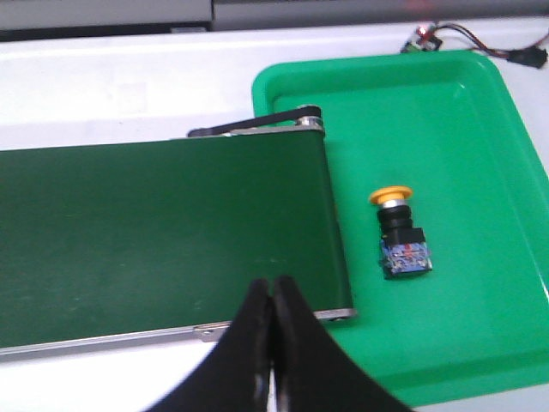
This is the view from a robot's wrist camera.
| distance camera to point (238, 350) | 8 cm |
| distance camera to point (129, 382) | 32 cm |
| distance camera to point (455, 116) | 45 cm |
